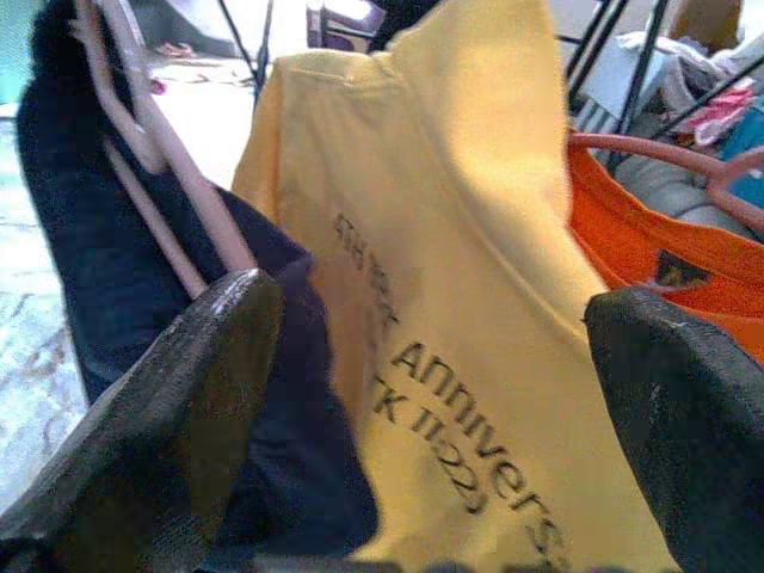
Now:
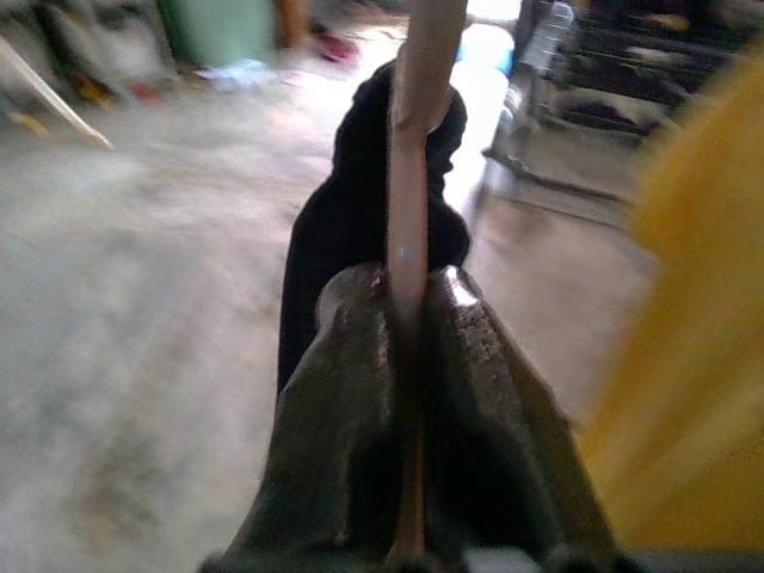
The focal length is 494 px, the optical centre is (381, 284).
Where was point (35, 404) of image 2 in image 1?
out of view
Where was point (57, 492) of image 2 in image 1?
out of view
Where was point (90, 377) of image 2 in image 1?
out of view
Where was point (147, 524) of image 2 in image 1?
out of view
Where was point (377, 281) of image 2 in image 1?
moved
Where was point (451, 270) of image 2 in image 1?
moved
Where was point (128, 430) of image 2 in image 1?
out of view
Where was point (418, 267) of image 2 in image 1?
moved
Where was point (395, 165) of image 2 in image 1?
moved
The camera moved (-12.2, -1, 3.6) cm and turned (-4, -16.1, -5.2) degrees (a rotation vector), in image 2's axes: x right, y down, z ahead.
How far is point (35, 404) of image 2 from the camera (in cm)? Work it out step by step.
In image 1: out of view, so can't triangulate
Depth by eye ≈ 89.2 cm
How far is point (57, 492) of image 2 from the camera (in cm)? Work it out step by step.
In image 1: out of view, so can't triangulate
Depth by eye ≈ 80.0 cm
